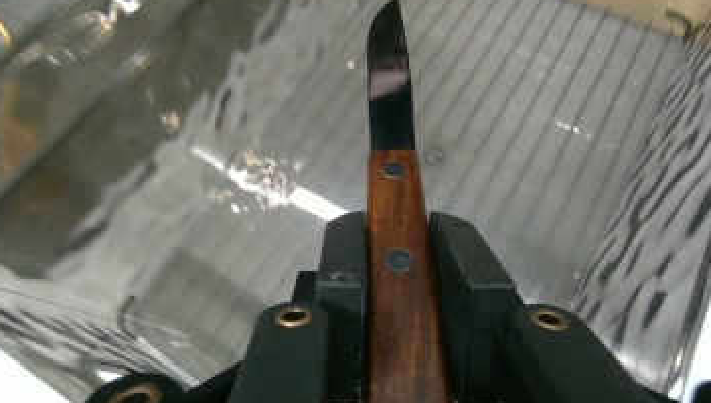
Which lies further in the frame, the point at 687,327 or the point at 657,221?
the point at 657,221

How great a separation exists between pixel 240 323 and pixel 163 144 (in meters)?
0.087

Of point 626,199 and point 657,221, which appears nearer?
point 657,221

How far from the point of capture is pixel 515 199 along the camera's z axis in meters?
0.185

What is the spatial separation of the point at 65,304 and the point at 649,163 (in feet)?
0.781

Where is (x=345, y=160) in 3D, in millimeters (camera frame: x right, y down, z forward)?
(-4, -18, 194)

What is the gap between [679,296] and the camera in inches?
3.96

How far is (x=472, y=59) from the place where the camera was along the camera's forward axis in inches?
8.42

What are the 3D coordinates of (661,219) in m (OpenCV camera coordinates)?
(0.092, 0.006, 0.132)

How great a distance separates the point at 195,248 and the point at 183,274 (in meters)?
0.012

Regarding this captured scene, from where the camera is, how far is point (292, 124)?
0.664 feet

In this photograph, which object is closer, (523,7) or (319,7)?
(319,7)

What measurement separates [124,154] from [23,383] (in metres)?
0.097

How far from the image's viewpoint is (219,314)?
0.172 m

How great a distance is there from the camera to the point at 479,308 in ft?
0.226

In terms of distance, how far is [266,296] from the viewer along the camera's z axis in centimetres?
17.3

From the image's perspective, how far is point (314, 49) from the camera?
0.691 feet

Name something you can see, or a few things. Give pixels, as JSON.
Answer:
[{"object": "dark steel blade", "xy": [391, 94]}]
